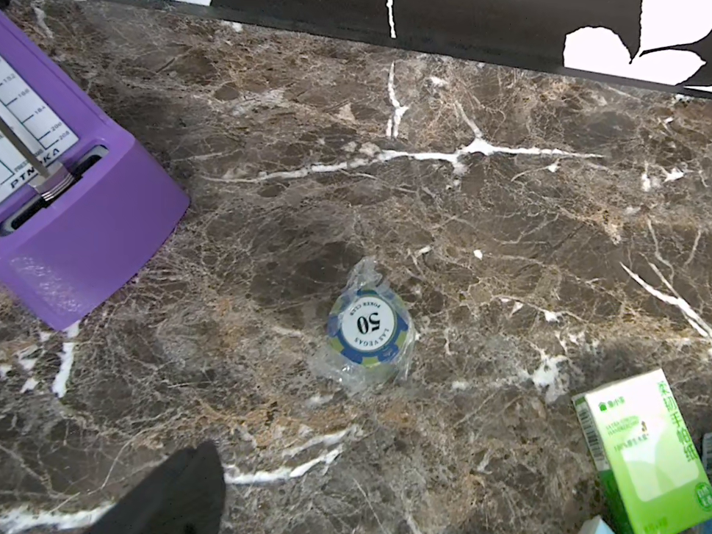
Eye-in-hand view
- depth reading for the spot at pixel (450, 231): 0.337 meters
- depth reading for the spot at pixel (325, 183): 0.353 meters
- depth reading for the spot at pixel (600, 18): 0.372 meters
- depth reading for the spot at pixel (361, 47): 0.404 meters
- depth reading for the spot at pixel (472, 108): 0.378 meters
- depth reading for the spot at pixel (630, 518): 0.244 meters
- the spot at pixel (691, 75) range from camera: 0.400 meters
- Euclidean the spot at pixel (450, 231)–the spot at pixel (630, 518): 0.186 meters
